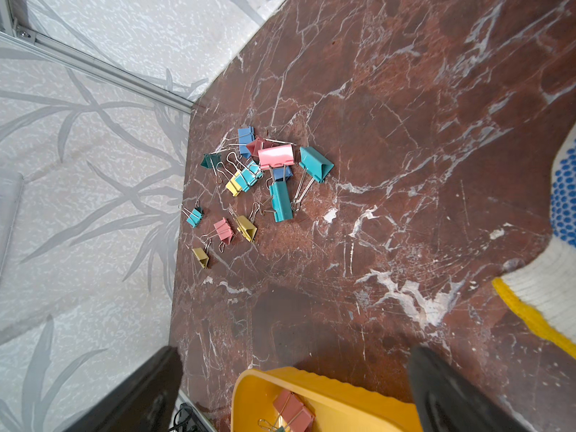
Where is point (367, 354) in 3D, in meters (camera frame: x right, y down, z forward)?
(0.079, 0.129, 0.239)

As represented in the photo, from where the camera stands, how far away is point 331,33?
33.2 centimetres

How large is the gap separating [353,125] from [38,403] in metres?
0.839

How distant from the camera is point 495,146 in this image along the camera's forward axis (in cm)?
18.3

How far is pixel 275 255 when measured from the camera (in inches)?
14.36

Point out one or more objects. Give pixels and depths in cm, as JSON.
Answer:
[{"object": "pink clip", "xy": [293, 410], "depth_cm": 27.9}]

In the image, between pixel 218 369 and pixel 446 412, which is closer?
pixel 446 412

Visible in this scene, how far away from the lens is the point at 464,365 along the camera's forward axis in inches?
7.10

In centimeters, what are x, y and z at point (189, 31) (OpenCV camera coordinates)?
(-21.9, -38.5, 55.2)

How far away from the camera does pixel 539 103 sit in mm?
167

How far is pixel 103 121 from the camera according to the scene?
66.2 centimetres

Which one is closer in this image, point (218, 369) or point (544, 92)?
point (544, 92)

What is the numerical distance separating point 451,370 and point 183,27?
69.6 centimetres

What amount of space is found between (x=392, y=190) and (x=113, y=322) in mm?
747

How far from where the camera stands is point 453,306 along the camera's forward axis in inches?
7.50

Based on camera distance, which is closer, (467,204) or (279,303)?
(467,204)

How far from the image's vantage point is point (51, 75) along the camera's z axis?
600 millimetres

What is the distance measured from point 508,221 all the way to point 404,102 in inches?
5.42
